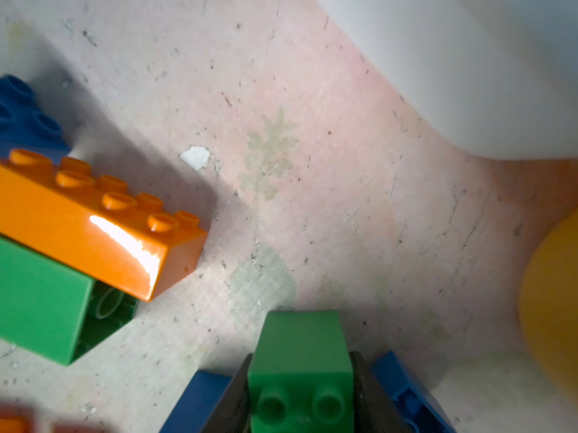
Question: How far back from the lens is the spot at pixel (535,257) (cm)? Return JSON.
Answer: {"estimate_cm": 9.6}

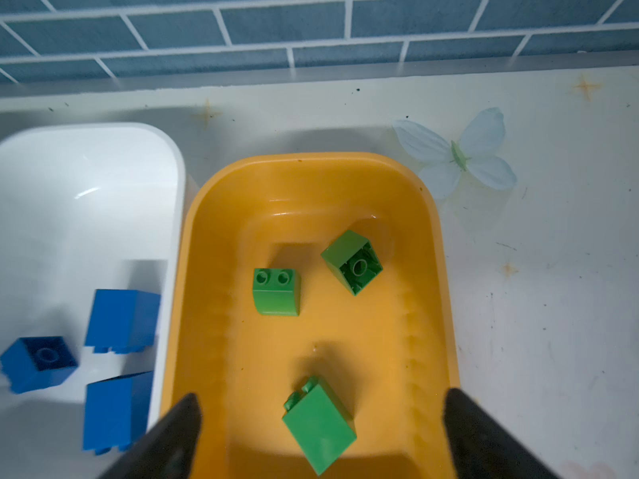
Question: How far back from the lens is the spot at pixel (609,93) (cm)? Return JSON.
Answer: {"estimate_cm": 27.2}

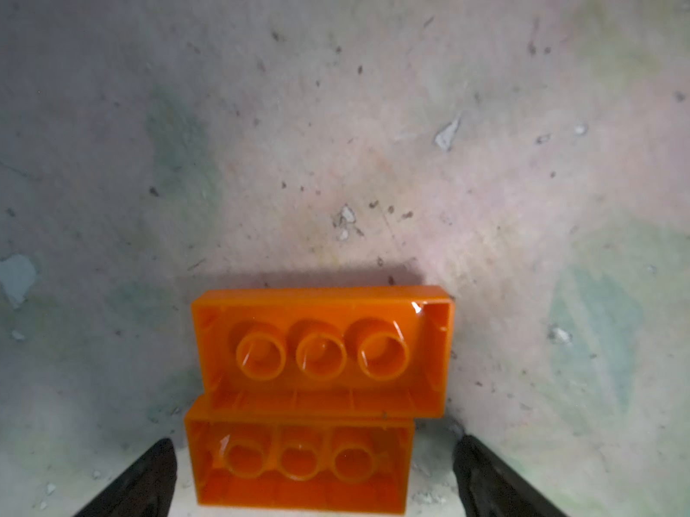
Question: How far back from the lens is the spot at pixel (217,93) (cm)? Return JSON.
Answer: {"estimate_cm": 7.0}

